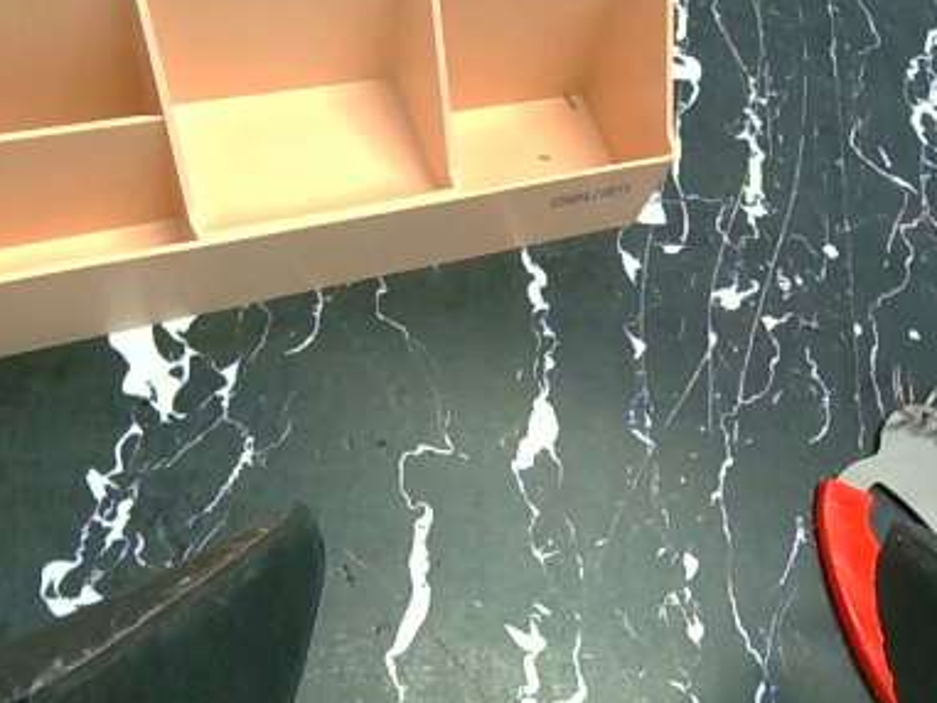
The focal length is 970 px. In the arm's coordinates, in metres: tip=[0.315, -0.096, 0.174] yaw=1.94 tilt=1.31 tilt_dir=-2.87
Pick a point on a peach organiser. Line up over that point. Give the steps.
Peach organiser: pixel (328, 141)
Where the gripper would land: (430, 688)
Gap right in the picture ≈ -0.052 m
Gap up in the picture ≈ 0.168 m
Picture right, in the arm's axes = (cos(yaw), sin(yaw)) = (cos(1.94), sin(1.94)) = (-0.361, 0.933)
Picture up, in the arm's axes = (-sin(yaw), cos(yaw)) = (-0.933, -0.361)
Move = gap right · picture right + gap up · picture up = -0.052 · (-0.361, 0.933) + 0.168 · (-0.933, -0.361) = (-0.138, -0.109) m
Target = tip + move = (0.315, -0.096) + (-0.138, -0.109) = (0.177, -0.205) m
Length of the move = √((-0.138)² + (-0.109)²) = 0.176 m
Lined up before moving (within 0.02 m)? 0.176 ≥ 0.02, so no
